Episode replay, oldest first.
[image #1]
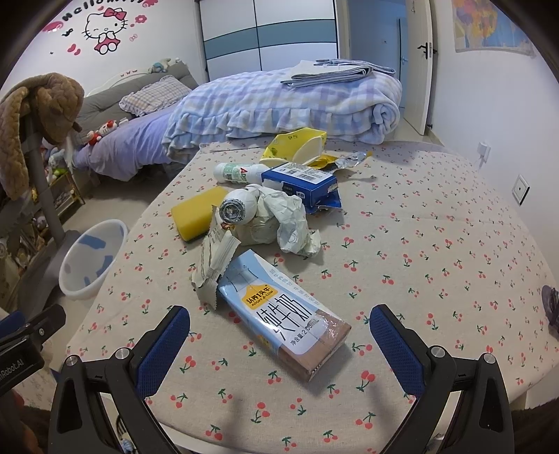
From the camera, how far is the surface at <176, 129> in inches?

20in

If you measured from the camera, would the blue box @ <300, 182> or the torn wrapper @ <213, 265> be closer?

The torn wrapper

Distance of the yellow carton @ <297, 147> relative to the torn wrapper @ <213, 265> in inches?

11in

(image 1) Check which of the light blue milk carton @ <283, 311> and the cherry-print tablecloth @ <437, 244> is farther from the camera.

The cherry-print tablecloth

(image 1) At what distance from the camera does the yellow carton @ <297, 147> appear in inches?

14in

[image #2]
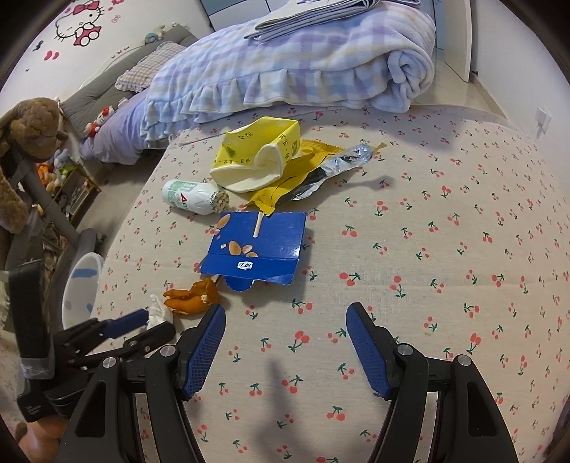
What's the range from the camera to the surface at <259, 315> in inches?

7in

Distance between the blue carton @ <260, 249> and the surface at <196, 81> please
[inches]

15in

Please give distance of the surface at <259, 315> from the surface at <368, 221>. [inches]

5in

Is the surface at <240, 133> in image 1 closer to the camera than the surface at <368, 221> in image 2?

No

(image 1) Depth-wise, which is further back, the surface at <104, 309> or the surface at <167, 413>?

The surface at <104, 309>

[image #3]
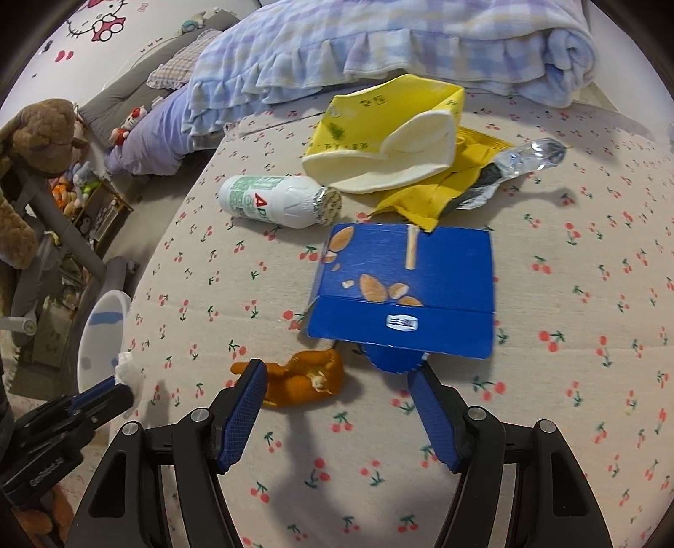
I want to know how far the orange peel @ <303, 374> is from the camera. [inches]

5in

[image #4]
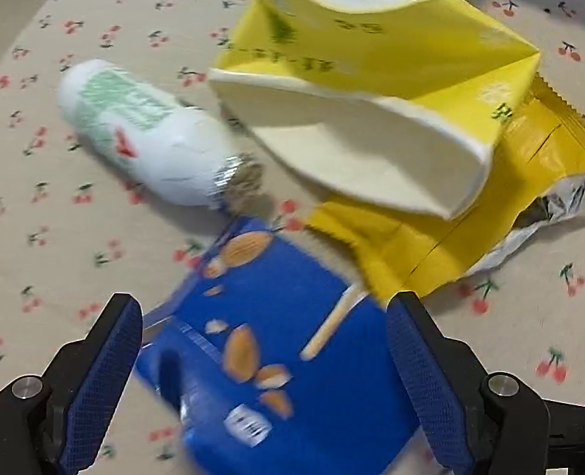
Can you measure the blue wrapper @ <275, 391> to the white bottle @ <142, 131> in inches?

4in

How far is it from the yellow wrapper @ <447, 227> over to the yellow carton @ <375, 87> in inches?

2in

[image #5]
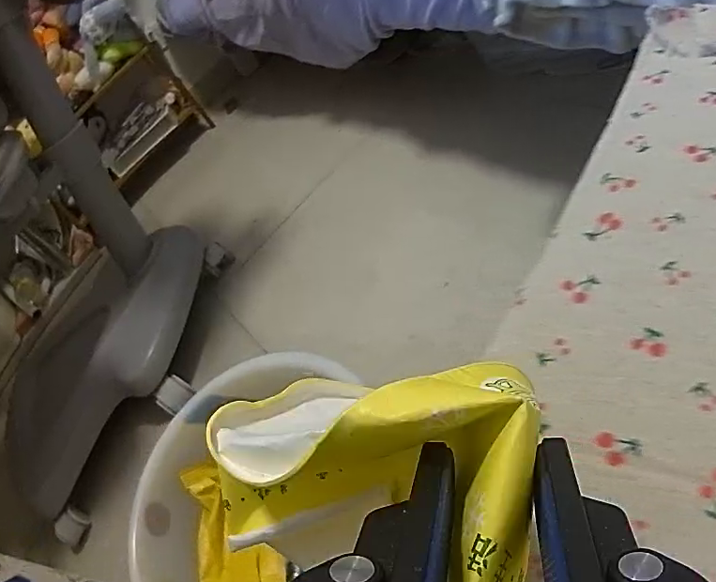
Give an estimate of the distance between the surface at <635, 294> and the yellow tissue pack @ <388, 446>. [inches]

6in

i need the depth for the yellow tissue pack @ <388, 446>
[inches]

4in

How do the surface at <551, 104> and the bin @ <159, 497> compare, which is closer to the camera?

The bin @ <159, 497>

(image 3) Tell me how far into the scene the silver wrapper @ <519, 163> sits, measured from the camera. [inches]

5in

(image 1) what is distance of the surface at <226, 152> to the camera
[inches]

19in

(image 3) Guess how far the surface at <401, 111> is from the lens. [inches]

5in

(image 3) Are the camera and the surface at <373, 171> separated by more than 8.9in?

No

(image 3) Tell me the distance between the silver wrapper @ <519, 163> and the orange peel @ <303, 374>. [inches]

7in

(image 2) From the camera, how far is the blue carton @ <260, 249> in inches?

7in

